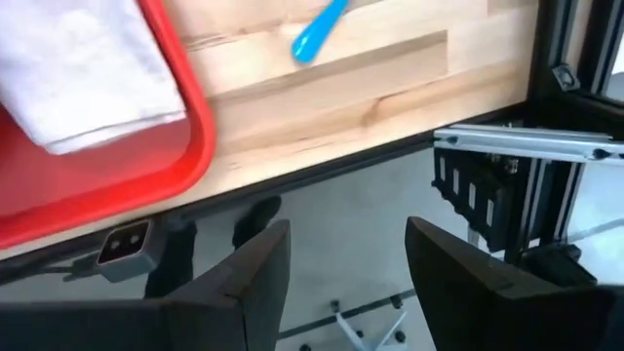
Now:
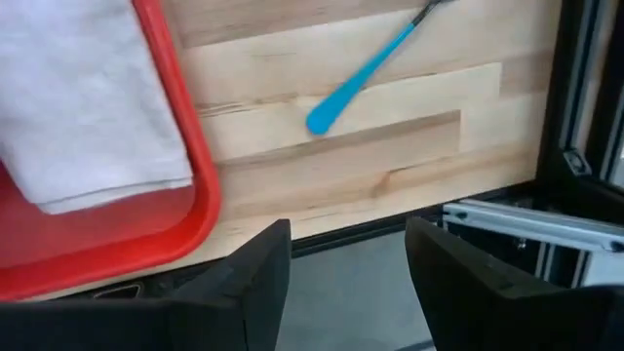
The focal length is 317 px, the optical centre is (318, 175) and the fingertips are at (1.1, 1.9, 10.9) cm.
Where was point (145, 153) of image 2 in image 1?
[138, 90]
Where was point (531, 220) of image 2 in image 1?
[522, 139]
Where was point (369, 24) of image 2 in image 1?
out of view
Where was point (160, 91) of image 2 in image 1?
[143, 24]
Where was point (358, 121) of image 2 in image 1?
[343, 47]
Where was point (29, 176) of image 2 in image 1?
[30, 117]
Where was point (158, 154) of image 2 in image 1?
[149, 90]
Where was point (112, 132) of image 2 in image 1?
[103, 70]
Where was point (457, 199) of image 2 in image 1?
[449, 124]
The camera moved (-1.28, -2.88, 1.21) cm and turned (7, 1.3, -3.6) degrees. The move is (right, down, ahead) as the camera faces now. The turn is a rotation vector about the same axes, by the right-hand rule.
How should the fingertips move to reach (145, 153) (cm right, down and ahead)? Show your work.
Same point in image 1: (138, 90)
Lens distortion: small
With the camera's turn undone = (138, 90) rotated by (-7, -1.3, 3.6) degrees = (138, 118)
Parallax in y = 118 − 153 = -35 px
Pixels from centre = 118 − 175 = -57 px
Depth = (focal length × move down − pixels from centre × move ahead) / parallax = (317 × (-2.88) − (-57) × 1.21) / (-35) = (-912.96 − (-68.97)) / (-35) = -843.99 / (-35) = 24.1 cm
Right of the camera = (x − centre x) × depth / focal length = (145 − 318) × 24.1 / 317 = -13.2 cm
Down from the camera = (y − centre y) × depth / focal length = (153 − 175) × 24.1 / 317 = -1.7 cm
From the fingertips = (right, down, depth) − fingertips = (-13.2, -1.7, 24.1) − (1.1, 1.9, 10.9) = (-14.3, -3.6, 13.2) cm
If I closed now, would that point be between the fingertips? no
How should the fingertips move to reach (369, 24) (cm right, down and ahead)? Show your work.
Same point in image 1: out of view, so can't triangulate
Estimated depth ≈ 24.2 cm
Right of the camera = (x − centre x) × depth / focal length = (369 − 318) × 24.2 / 317 = 3.9 cm
Down from the camera = (y − centre y) × depth / focal length = (24 − 175) × 24.2 / 317 = -11.5 cm
From the fingertips = (right, down, depth) − fingertips = (3.9, -11.5, 24.2) − (1.1, 1.9, 10.9) = (2.8, -13.4, 13.3) cm
If I closed now, would that point be between the fingertips? no
